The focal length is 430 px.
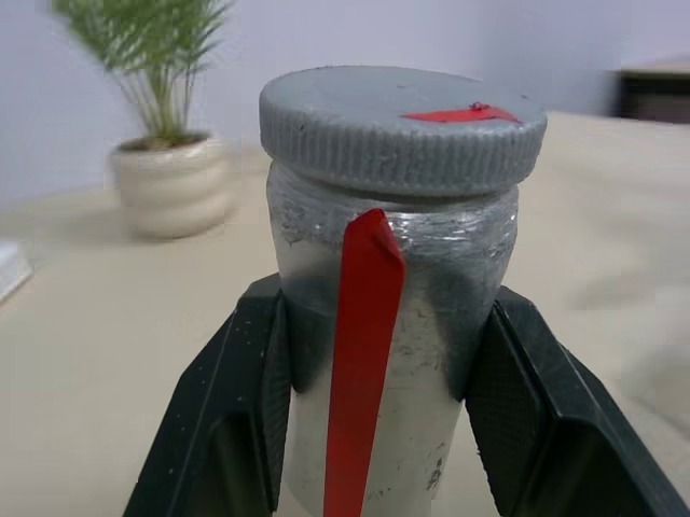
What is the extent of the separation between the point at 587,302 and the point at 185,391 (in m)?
0.284

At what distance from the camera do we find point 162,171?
335mm

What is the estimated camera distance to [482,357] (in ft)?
0.257

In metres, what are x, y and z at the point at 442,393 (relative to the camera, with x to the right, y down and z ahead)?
(0.017, 0.024, 0.077)

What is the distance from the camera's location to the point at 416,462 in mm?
84

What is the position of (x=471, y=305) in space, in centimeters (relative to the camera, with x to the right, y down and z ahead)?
(2.0, 0.7, 6.8)

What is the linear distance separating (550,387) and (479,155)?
3.4 cm

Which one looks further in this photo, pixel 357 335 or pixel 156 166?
pixel 156 166

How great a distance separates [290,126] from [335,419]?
0.164ft

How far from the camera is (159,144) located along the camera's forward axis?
1.249ft

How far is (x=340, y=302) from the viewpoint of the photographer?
64mm

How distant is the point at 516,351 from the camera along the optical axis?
6.8 centimetres

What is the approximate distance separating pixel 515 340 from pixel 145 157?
328 mm

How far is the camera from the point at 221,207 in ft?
1.277

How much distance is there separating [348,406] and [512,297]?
36 mm

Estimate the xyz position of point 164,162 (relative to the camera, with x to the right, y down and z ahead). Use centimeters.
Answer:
(-14.2, -7.7, 33.2)

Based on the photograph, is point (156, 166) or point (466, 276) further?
point (156, 166)

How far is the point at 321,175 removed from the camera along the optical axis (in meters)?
0.060

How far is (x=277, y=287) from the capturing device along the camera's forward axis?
0.081 metres

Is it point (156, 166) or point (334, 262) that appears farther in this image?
point (156, 166)
